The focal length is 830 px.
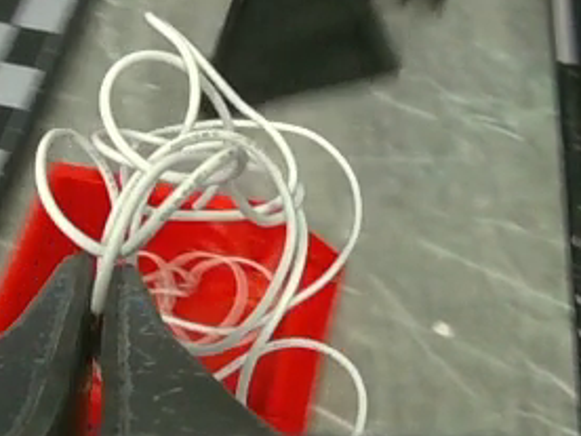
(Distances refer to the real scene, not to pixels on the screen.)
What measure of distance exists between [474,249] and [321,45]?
0.282 m

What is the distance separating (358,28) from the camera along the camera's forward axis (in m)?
0.284

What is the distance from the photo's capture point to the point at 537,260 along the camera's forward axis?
1.768ft

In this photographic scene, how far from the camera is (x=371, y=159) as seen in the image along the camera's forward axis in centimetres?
57.2

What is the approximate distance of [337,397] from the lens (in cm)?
49.9

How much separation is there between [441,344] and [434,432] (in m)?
0.053

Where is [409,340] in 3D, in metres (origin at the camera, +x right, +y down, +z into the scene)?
(0.068, 0.072, 0.515)

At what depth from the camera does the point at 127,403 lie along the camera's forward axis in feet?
0.264

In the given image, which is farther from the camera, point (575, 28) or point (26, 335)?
point (575, 28)

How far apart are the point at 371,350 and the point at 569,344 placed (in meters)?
0.112

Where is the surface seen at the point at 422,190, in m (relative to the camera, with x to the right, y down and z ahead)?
(0.083, -0.018, 0.561)

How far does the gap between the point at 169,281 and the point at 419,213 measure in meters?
0.166

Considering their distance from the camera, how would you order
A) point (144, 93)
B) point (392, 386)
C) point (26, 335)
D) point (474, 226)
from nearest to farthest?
point (26, 335), point (392, 386), point (474, 226), point (144, 93)

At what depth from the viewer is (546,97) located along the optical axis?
593 millimetres

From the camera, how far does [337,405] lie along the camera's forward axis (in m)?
0.497

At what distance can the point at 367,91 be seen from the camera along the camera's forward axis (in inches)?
23.47

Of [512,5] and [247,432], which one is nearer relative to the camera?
[247,432]
